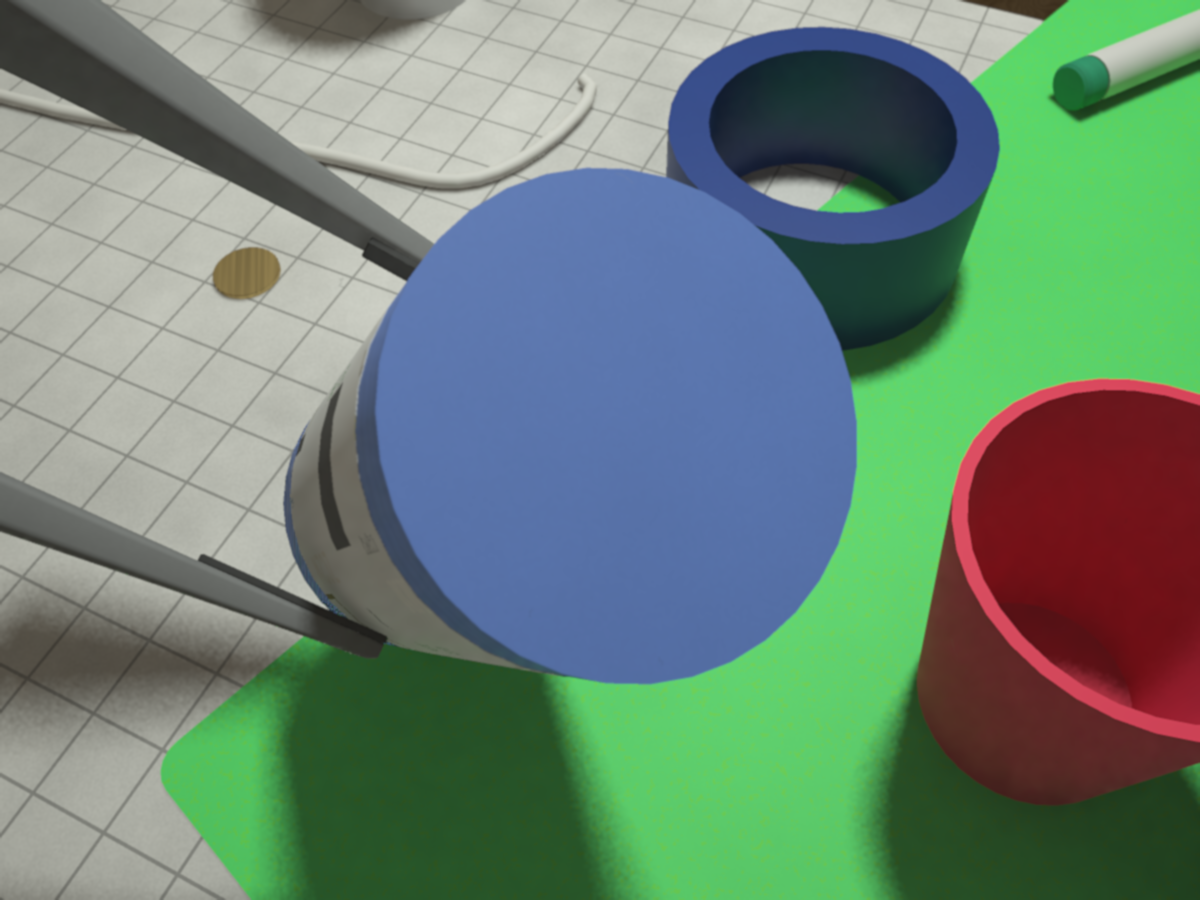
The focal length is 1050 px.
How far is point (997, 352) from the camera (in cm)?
33.5
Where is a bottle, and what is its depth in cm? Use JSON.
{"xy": [583, 439], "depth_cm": 12.9}
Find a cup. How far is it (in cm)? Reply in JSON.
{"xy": [1075, 590], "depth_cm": 27.2}
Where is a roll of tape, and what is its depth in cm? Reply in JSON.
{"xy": [859, 130], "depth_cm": 36.7}
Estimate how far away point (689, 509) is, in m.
0.133
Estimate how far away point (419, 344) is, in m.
0.123
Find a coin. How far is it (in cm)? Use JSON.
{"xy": [246, 273], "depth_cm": 35.9}
